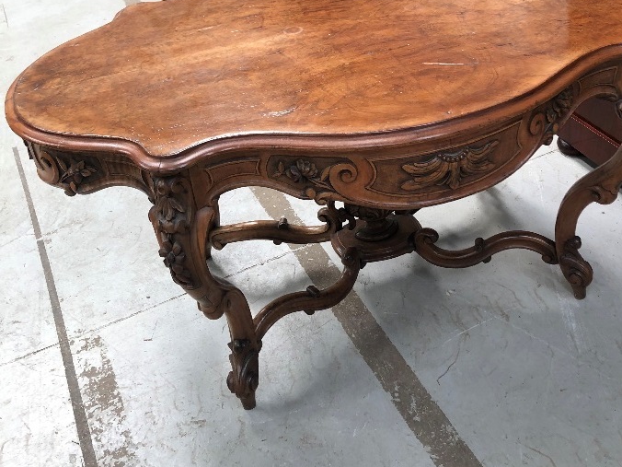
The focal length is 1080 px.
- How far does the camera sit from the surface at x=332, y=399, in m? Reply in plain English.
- The surface at x=332, y=399 sits about 2.52 m away.
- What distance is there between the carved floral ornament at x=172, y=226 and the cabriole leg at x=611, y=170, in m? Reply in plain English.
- The distance is about 1.04 m.
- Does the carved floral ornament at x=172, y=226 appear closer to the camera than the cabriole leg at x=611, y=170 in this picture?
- Yes.
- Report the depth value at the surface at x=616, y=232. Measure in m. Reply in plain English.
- Close to 2.88 m.
